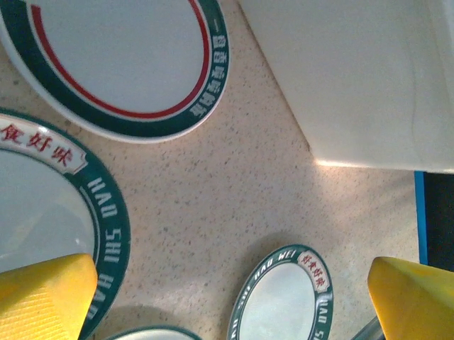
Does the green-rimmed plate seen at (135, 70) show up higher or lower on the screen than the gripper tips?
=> higher
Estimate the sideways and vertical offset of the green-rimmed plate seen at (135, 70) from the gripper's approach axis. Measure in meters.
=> 0.081 m left, 0.042 m up
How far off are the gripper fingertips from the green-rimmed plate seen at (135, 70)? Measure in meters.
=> 0.196 m
